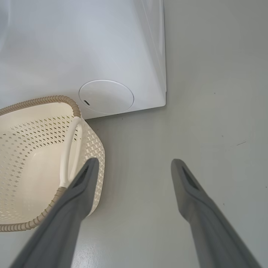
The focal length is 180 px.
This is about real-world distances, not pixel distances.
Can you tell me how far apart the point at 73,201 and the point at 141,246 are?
0.911ft

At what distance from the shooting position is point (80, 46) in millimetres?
245

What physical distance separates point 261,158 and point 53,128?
1.293 feet

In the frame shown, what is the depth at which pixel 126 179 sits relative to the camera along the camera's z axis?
1.152ft

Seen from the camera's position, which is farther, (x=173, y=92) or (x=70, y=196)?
(x=173, y=92)

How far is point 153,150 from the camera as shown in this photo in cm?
35.7

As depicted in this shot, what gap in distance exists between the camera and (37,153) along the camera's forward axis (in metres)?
0.46

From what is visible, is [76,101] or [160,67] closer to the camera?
[160,67]

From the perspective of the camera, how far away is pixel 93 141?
0.33 m

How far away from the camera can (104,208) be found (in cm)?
34.2

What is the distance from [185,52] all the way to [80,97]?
0.27 meters

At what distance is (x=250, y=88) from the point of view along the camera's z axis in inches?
13.56

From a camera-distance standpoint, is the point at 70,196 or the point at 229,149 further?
the point at 229,149

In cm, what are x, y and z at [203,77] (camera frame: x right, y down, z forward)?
(14.9, -12.0, 39.0)

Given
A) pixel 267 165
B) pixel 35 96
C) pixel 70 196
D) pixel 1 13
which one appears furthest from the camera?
pixel 35 96

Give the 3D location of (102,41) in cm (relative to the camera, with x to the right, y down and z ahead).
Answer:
(-4.2, -12.3, 23.9)

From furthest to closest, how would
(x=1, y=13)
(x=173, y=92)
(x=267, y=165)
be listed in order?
(x=173, y=92)
(x=267, y=165)
(x=1, y=13)

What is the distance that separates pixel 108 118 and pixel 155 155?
148mm

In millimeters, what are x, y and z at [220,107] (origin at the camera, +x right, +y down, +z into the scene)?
(165, -50, 348)

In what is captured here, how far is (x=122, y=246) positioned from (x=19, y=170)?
31.6 cm

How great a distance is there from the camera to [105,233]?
0.32m

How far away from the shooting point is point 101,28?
0.730 ft

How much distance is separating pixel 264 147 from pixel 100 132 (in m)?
0.32
